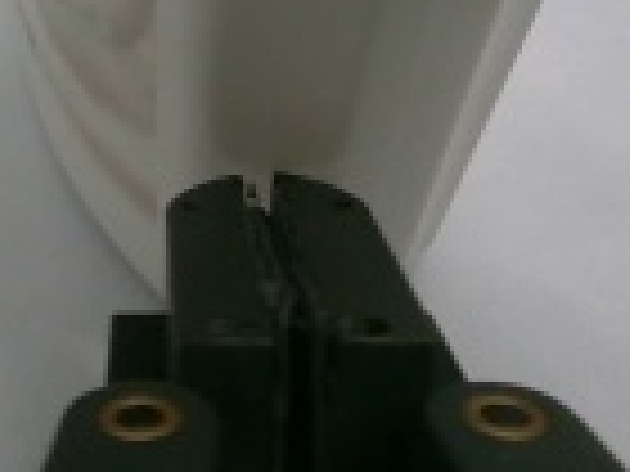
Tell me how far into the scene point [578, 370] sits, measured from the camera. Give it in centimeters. 14.9cm.
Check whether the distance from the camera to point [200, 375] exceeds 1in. Yes.
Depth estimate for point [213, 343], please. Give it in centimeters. 7.6cm.
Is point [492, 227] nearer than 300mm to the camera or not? Yes.
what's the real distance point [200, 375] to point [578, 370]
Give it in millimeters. 87mm.
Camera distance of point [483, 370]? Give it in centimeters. 14.7cm.
